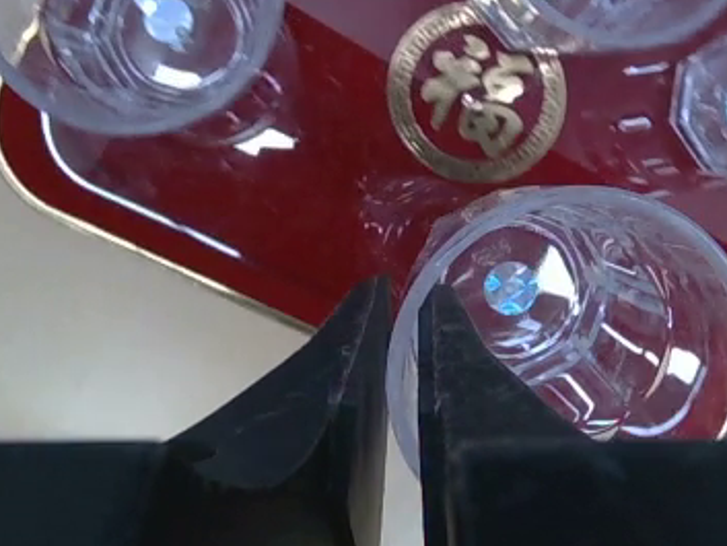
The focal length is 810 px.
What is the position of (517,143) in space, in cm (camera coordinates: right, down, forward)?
(4.8, -4.0, 24.4)

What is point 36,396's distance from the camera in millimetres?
246

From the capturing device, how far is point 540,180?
0.247 meters

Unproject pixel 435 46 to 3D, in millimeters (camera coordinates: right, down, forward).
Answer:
(22, -69, 240)

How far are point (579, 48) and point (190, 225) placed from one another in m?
0.128

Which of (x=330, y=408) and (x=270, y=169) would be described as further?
(x=270, y=169)

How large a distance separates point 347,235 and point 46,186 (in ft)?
0.279

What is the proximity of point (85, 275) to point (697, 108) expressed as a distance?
0.624 feet

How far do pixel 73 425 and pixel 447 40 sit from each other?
159mm

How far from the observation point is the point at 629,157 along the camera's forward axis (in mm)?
246

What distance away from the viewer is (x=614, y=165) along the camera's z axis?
246 millimetres

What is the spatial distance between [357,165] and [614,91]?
0.084m

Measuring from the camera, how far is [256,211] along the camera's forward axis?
24.2cm

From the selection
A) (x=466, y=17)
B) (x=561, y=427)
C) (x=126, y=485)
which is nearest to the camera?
(x=126, y=485)

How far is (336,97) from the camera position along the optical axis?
24.0cm

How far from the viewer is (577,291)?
18.3cm

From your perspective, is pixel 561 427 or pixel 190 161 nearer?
pixel 561 427

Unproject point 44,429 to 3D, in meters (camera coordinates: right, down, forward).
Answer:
(-0.092, 0.045, 0.247)

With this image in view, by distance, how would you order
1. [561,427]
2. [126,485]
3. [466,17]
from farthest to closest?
1. [466,17]
2. [561,427]
3. [126,485]

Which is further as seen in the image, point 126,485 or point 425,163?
point 425,163

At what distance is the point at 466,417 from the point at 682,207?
0.623ft

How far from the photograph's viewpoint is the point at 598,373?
18.1 centimetres

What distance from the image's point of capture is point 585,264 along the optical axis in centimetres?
18.1
